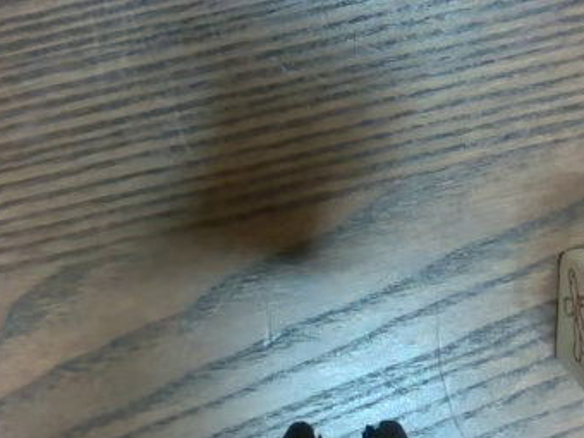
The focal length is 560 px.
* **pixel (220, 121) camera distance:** 0.120 meters.
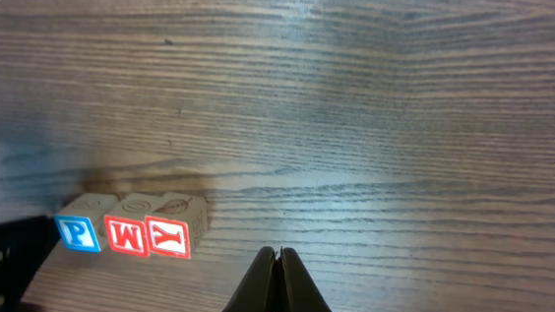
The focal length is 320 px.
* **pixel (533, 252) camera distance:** 0.191 meters.
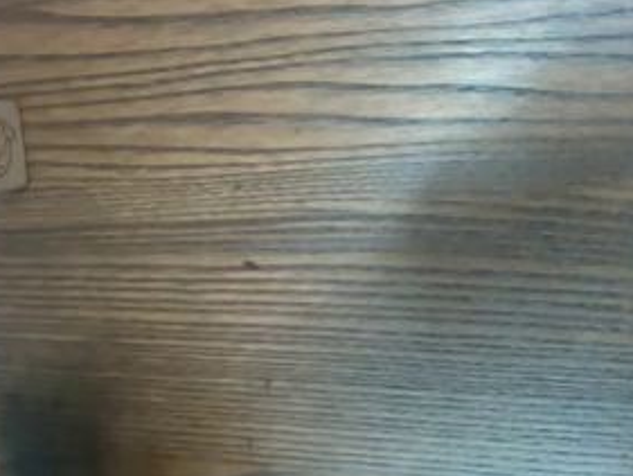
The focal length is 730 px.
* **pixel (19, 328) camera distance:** 0.279 meters.
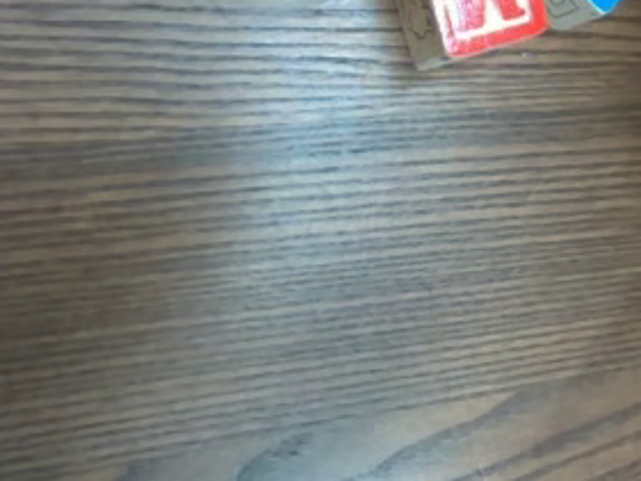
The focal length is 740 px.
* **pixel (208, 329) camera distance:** 0.220 meters.
